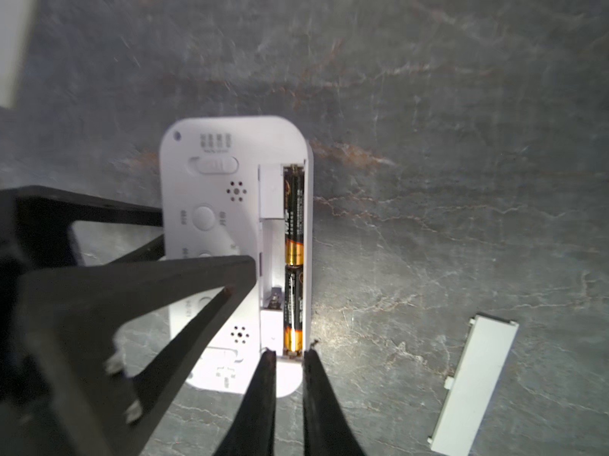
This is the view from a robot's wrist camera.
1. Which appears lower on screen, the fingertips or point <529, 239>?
the fingertips
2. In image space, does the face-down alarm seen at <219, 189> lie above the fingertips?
yes
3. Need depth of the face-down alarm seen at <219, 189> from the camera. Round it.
around 0.12m
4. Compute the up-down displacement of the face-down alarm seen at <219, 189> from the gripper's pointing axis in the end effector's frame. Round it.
0.05m up
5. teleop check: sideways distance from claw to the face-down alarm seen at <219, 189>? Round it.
0.03m left
